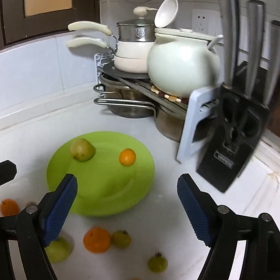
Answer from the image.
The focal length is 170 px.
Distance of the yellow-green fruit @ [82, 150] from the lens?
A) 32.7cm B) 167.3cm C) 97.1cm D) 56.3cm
A

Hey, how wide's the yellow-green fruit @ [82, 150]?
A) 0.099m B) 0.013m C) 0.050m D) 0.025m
C

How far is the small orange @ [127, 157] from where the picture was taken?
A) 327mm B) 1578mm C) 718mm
A

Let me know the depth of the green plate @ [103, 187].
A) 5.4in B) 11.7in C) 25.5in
B

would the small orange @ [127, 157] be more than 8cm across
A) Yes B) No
B

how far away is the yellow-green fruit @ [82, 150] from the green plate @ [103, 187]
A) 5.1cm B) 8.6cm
B

